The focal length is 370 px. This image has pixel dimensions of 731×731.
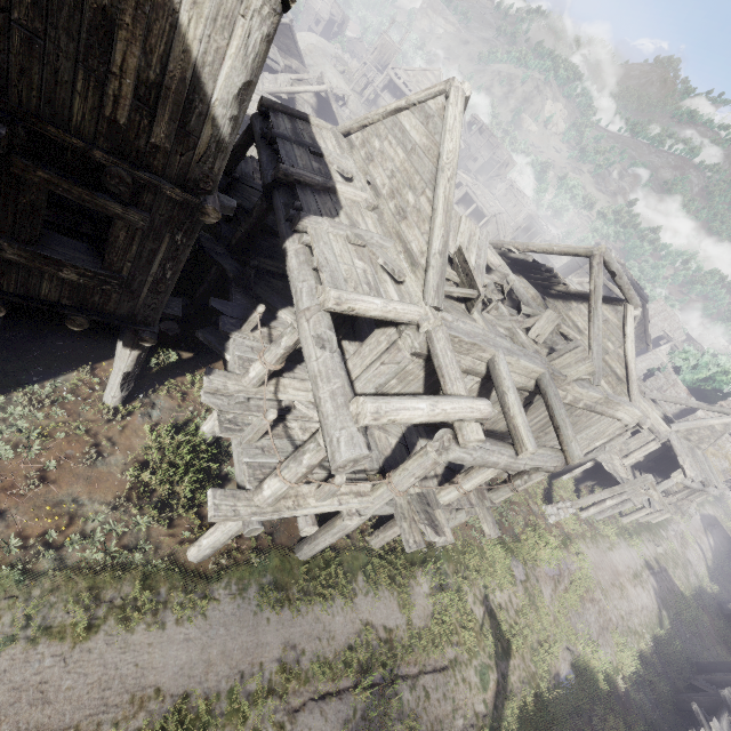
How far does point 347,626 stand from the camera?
827cm

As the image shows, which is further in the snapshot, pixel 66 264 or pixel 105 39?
pixel 66 264

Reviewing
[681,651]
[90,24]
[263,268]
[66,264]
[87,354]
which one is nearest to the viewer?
[90,24]

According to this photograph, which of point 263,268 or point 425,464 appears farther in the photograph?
point 263,268

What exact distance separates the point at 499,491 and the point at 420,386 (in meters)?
4.02

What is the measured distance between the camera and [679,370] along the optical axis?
43250 millimetres

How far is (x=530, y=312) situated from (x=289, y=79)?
3155cm

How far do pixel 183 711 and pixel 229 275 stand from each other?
8.50 meters

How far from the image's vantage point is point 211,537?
675 centimetres

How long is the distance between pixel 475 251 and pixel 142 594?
11064 millimetres

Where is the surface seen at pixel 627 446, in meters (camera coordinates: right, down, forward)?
(15.60, 4.79, 21.75)

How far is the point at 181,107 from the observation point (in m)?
4.02

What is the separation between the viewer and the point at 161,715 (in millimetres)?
5684

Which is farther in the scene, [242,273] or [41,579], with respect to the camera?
[242,273]

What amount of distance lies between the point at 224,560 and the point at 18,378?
548cm

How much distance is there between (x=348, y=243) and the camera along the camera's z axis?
7.94 m

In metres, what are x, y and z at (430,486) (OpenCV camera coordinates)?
(1.57, 2.94, 8.91)

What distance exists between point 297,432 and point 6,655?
514 cm

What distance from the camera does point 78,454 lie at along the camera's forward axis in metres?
6.98

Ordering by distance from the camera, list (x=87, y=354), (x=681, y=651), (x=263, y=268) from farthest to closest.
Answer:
(x=681, y=651) → (x=263, y=268) → (x=87, y=354)

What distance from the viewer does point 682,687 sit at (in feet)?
55.1

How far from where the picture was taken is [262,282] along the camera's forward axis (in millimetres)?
9617

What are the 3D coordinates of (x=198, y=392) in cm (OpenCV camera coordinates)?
(-426, 68, 931)
